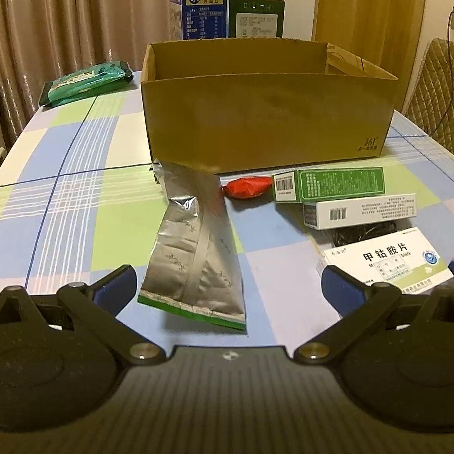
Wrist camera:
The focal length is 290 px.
* **the checked cloth at x=85, y=198 ↔ the flat white medicine box at x=387, y=266 distance:** 324 mm.
* **the silver foil pouch at x=193, y=248 → the green bag at x=89, y=81 length:** 507 mm.
* **required jaw opening for the white carton at x=360, y=211:** 27 mm.
* **the small red packet at x=246, y=187 camera distance:** 302 mm.
